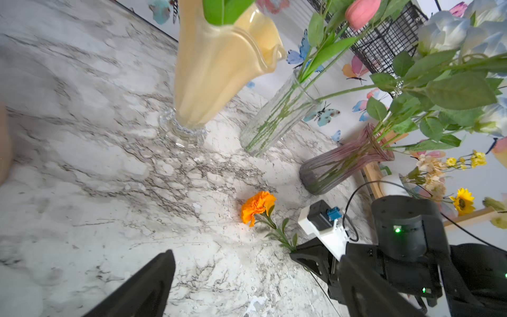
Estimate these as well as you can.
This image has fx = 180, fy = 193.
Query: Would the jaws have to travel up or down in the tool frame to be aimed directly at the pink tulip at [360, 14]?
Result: Up
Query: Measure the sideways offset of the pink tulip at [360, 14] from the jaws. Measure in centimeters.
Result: Right 15.5 centimeters
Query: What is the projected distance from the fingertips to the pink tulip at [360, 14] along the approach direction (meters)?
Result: Around 0.267 meters
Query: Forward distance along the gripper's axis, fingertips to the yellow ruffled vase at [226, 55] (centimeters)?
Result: Around 15.3 centimeters
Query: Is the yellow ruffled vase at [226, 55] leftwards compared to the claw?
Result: Yes
